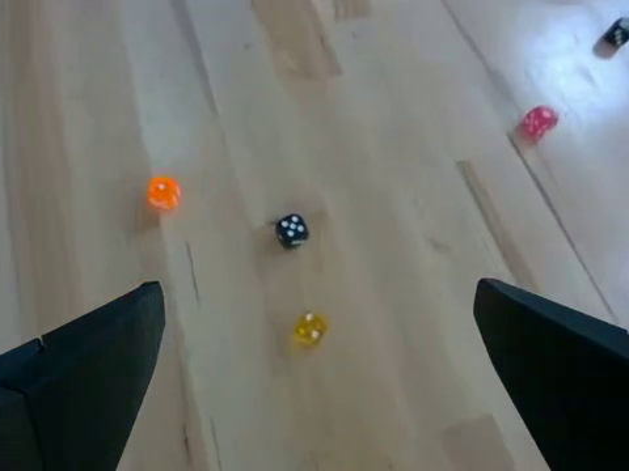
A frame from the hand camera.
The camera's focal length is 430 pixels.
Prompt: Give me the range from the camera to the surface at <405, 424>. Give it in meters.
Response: From the lens, the surface at <405, 424> is about 0.203 meters away.

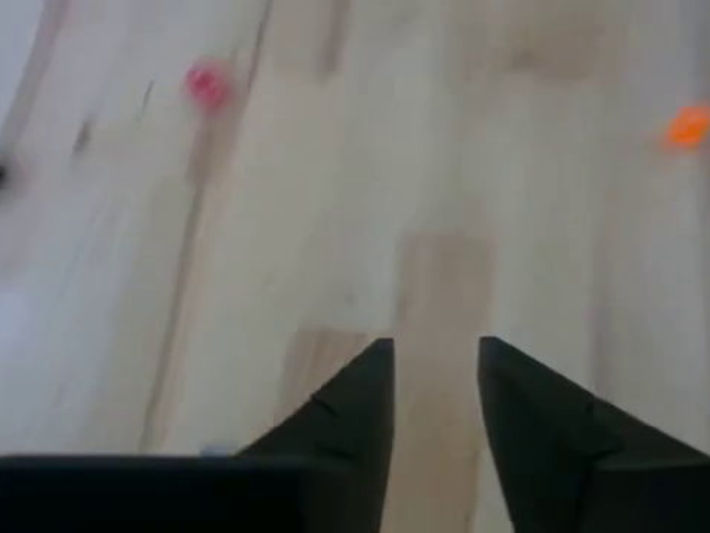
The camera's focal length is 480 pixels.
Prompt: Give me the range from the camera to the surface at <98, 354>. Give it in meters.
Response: From the lens, the surface at <98, 354> is about 0.226 meters away.

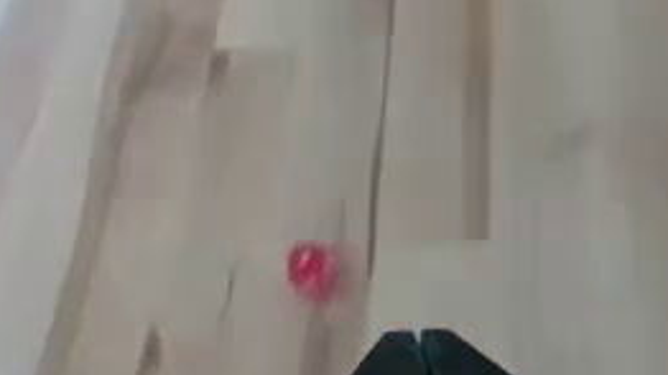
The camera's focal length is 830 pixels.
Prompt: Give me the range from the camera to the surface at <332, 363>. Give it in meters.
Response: From the lens, the surface at <332, 363> is about 0.292 meters away.

